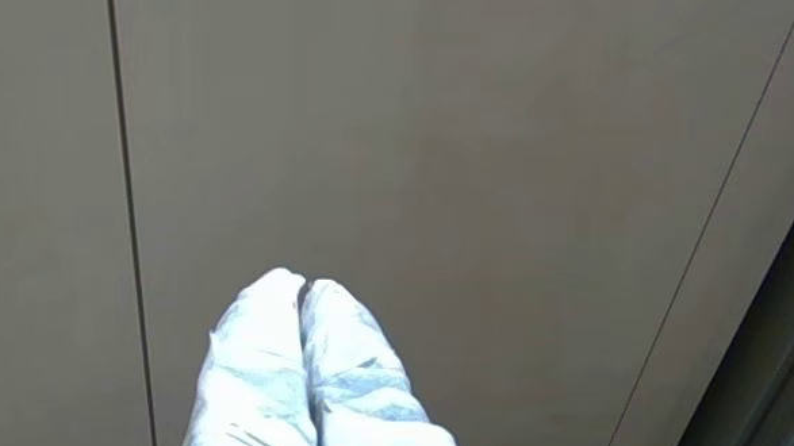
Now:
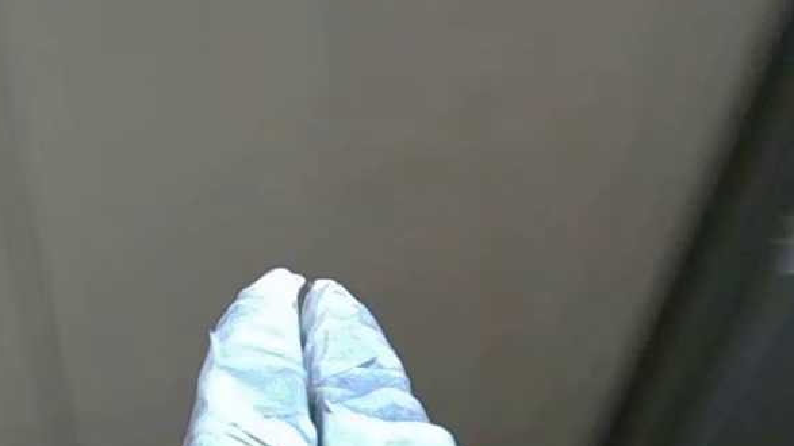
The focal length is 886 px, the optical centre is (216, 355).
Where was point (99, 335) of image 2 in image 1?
[189, 302]
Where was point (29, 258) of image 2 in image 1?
[128, 222]
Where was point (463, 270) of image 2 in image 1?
[551, 259]
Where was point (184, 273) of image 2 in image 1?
[276, 246]
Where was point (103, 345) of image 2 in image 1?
[192, 311]
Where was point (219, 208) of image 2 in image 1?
[315, 184]
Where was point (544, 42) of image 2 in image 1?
[650, 34]
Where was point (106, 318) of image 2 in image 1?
[196, 285]
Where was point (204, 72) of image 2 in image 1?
[311, 49]
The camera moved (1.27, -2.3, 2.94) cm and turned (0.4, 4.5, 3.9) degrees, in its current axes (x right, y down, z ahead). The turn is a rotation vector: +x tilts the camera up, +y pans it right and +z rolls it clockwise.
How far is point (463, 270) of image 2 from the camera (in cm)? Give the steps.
In image 1: (551, 259)
Lens distortion: small
Corrected for the turn = (551, 259) rotated by (-0.4, -4.5, -3.9) degrees = (467, 248)
Parallax in y = 248 − 270 = -22 px
Pixels from centre = 248 − 355 = -107 px
Depth = (focal length × move down − pixels from centre × move ahead) ÷ parallax = (886 × (-2.3) − (-107) × 2.94) ÷ (-22) = (-2037.8 − (-314.58)) ÷ (-22) = -1723.22 ÷ (-22) = 78.3 cm
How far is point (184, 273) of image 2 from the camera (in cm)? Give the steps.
In image 1: (276, 246)
Lens distortion: small
Corrected for the turn = (276, 246) rotated by (-0.4, -4.5, -3.9) degrees = (199, 251)
Parallax in y = 251 − 273 = -22 px
Pixels from centre = 251 − 355 = -104 px
Depth = (focal length × move down − pixels from centre × move ahead) ÷ parallax = (886 × (-2.3) − (-104) × 2.94) ÷ (-22) = (-2037.8 − (-305.76)) ÷ (-22) = -1732.04 ÷ (-22) = 78.7 cm
